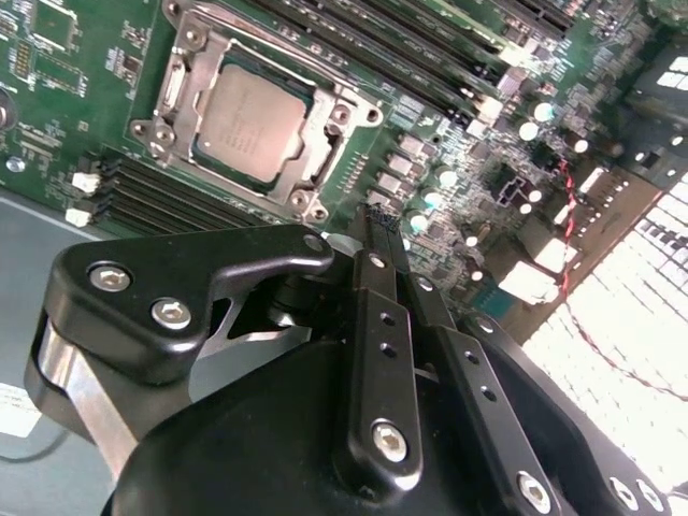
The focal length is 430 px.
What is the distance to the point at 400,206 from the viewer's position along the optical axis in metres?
0.218

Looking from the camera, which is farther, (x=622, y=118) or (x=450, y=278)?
(x=450, y=278)

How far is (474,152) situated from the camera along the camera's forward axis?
0.666 feet

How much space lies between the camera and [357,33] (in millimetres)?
177

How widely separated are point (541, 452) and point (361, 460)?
0.179ft

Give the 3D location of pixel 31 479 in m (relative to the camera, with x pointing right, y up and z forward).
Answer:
(-0.096, -0.069, 0.130)

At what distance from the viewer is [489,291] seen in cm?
23.9

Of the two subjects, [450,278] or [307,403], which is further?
[450,278]

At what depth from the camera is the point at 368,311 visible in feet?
0.303

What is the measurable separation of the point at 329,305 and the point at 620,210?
153mm

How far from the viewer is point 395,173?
0.208 metres

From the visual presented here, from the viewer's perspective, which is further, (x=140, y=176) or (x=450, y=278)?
(x=450, y=278)

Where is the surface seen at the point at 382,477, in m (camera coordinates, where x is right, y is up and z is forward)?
(0.005, -0.031, 0.059)

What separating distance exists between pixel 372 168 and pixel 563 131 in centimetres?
9.1

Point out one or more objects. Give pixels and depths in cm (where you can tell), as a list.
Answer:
- cpu cover (172,88): 18.7 cm
- red cable (570,210)

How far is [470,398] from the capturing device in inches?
3.11

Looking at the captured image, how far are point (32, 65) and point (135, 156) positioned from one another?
2.20 inches

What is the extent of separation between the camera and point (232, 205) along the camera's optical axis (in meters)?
0.219
